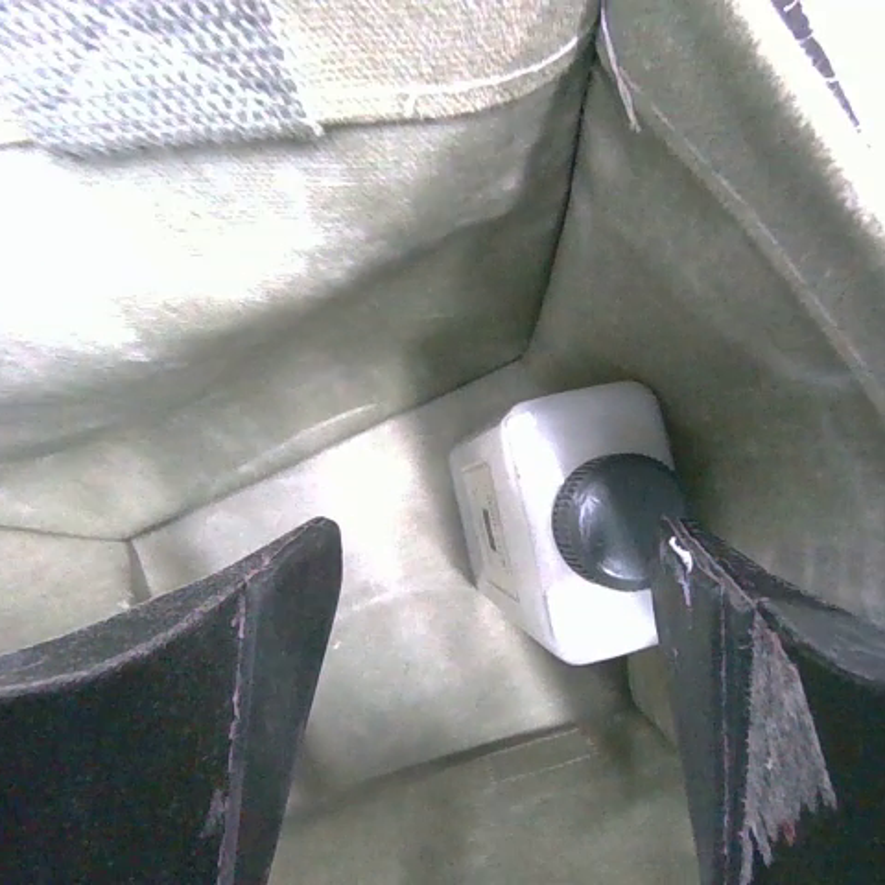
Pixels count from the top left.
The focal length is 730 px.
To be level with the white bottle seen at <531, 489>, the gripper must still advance 0.034 meters.
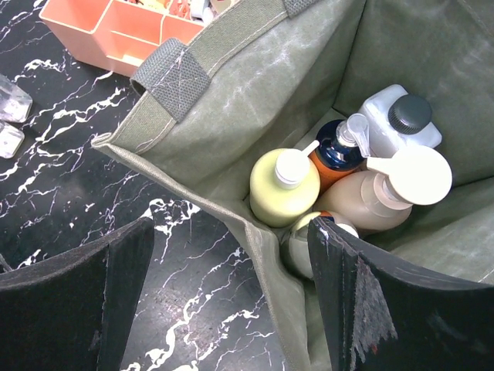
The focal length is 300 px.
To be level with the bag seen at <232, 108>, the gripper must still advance 0.120 meters.
